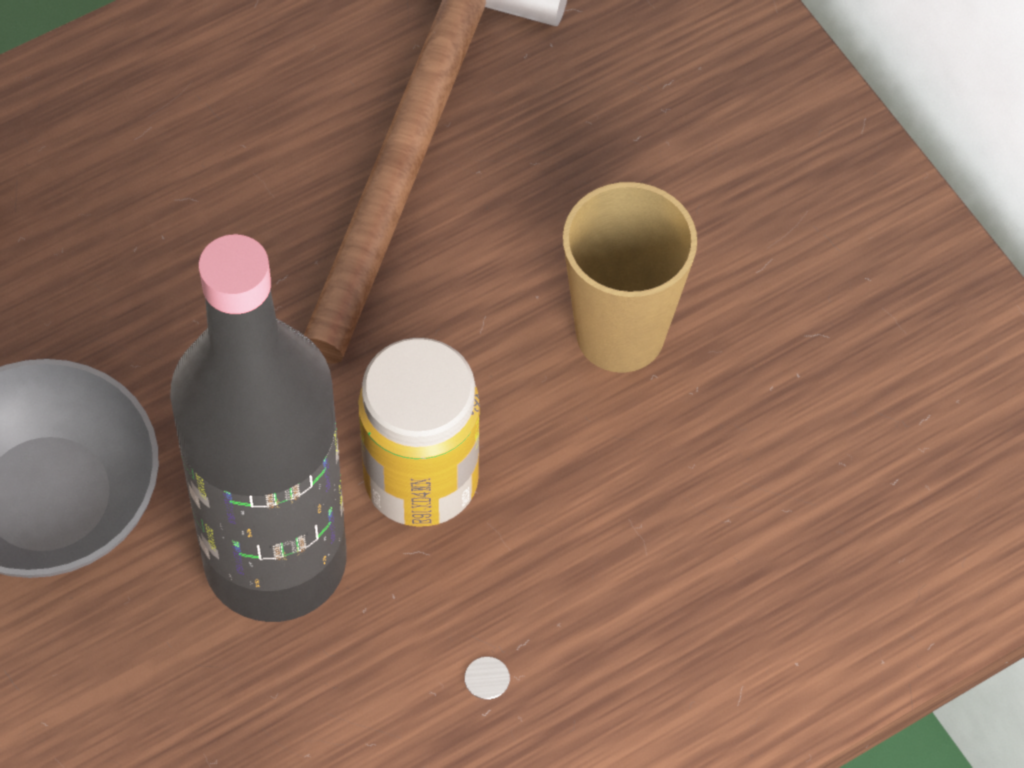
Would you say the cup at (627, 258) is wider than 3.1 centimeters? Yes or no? yes
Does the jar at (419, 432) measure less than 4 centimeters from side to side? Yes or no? no
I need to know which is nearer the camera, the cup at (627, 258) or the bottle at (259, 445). bottle
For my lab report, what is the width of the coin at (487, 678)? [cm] 2
